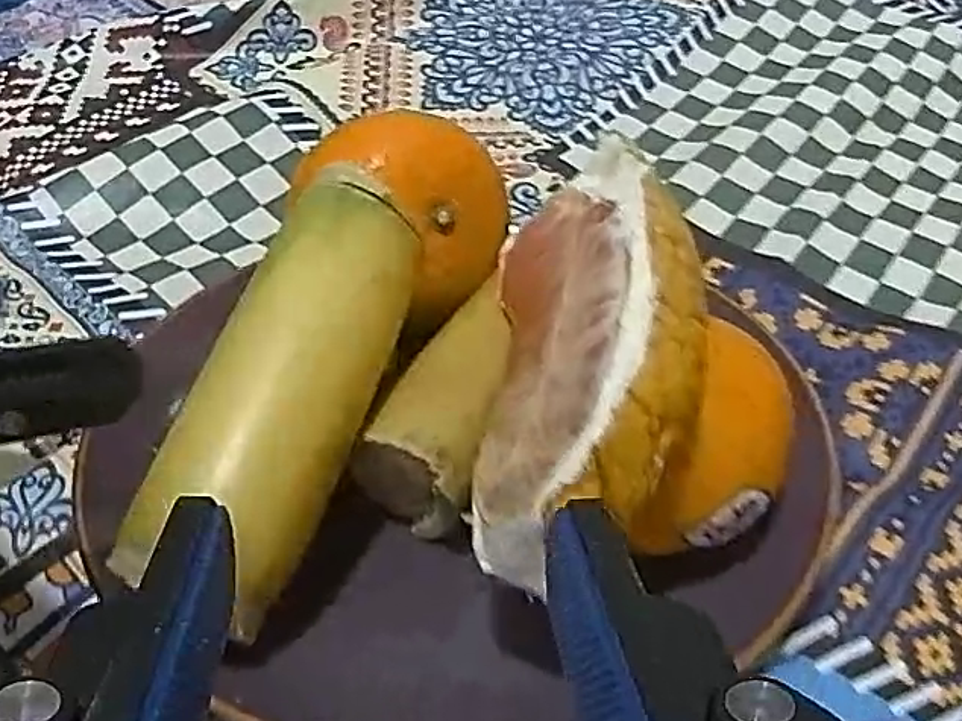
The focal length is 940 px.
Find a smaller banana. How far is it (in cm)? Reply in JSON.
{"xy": [434, 412], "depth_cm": 21.3}
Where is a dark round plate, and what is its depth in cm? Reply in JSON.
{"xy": [411, 662], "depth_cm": 19.5}
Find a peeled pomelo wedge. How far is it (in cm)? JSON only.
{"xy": [578, 358], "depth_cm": 17.8}
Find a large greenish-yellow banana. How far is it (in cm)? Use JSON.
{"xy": [275, 389], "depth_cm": 19.8}
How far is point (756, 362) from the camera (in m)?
0.198
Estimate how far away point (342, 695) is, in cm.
18.2
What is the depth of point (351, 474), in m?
0.243
